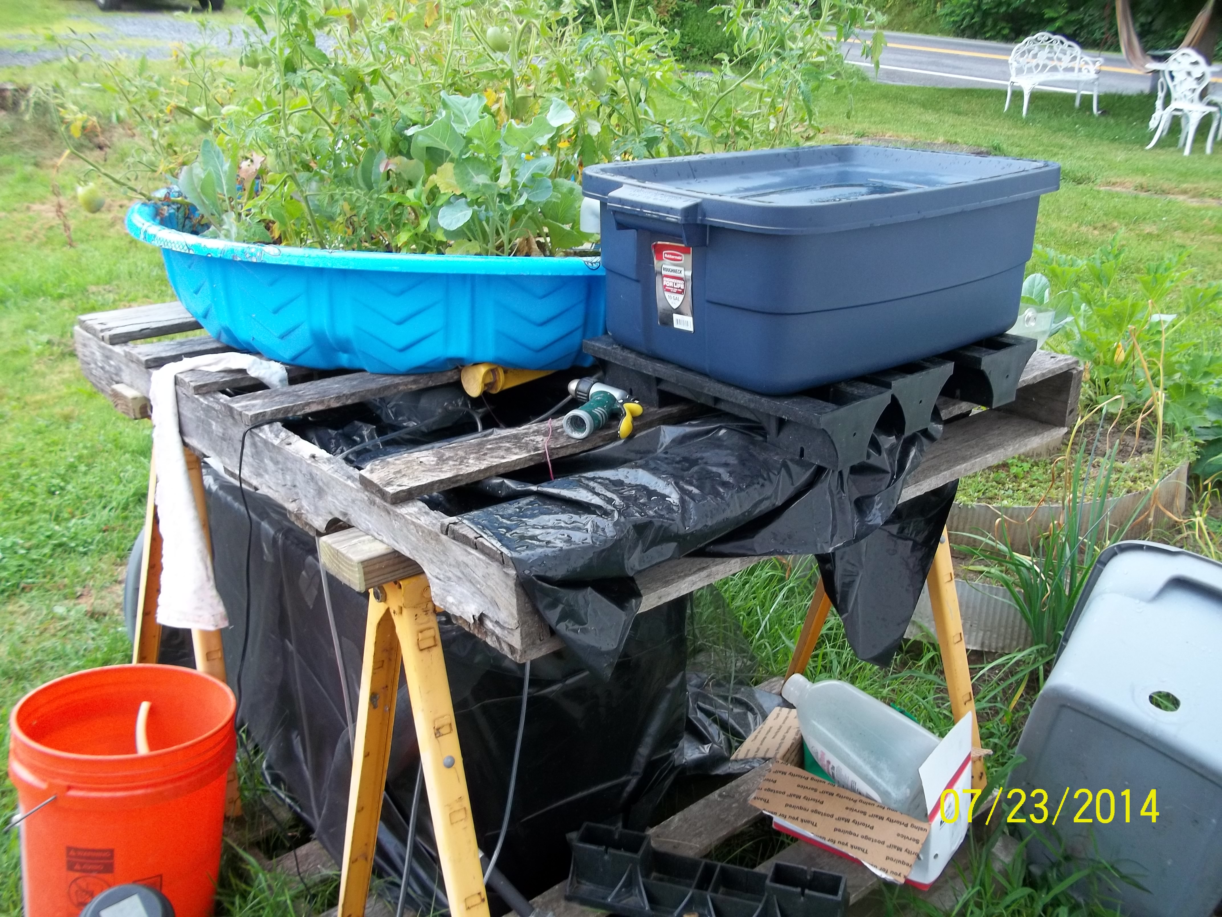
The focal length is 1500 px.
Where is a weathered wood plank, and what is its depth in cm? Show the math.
Location: (369, 515)
Edge pixels: (179, 397), (549, 632)
Span in the image = sqrt((549 - 179)^2 + (632 - 397)^2) = 438 px
Actual span ≈ 56.0 cm
Distance = focal length * actual span / span in the image = 1500 * 56.0 / 438 = 191.8 cm
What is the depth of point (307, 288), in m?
2.15
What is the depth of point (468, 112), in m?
2.12
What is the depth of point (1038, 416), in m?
2.43
